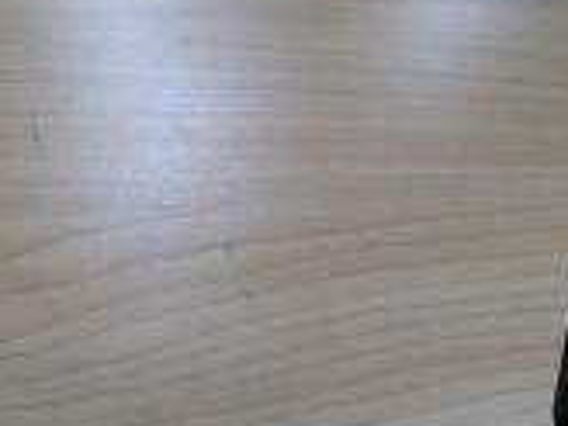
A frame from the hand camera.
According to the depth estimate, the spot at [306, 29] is 30 cm from the camera.
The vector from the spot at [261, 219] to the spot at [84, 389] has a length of 7 cm.
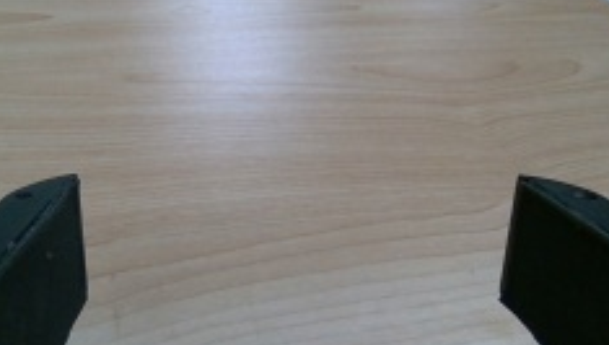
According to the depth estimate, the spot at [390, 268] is 22 cm from the camera.
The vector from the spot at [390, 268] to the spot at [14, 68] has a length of 19 cm.
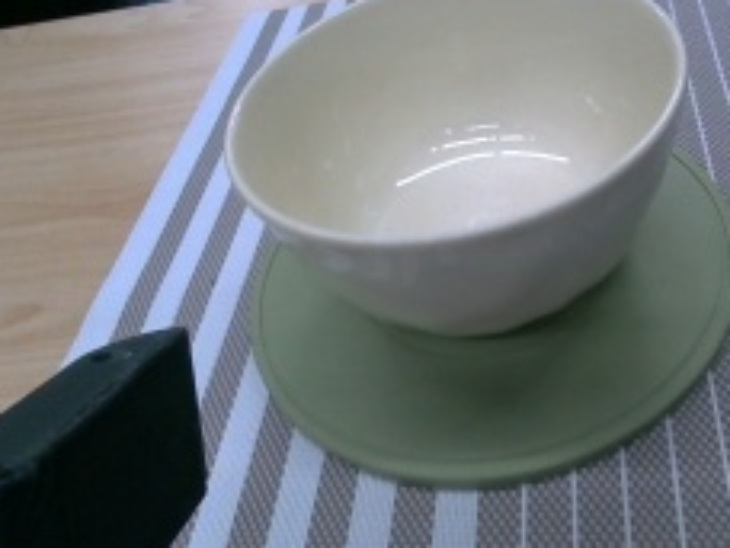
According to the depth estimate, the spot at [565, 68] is 22 cm from the camera.
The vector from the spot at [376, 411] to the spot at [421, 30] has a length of 12 cm.
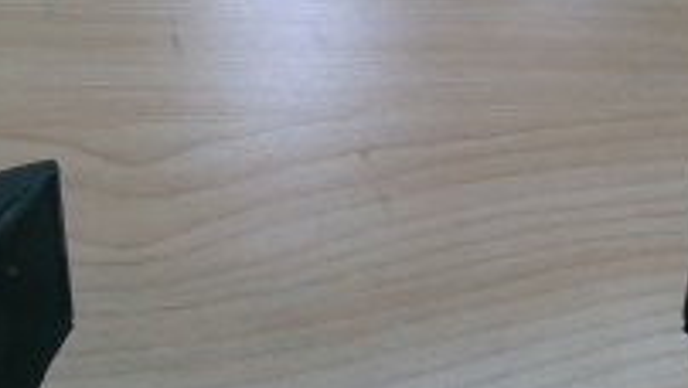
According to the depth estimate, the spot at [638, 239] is 19 cm from the camera.
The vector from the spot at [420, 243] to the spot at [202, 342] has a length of 6 cm.
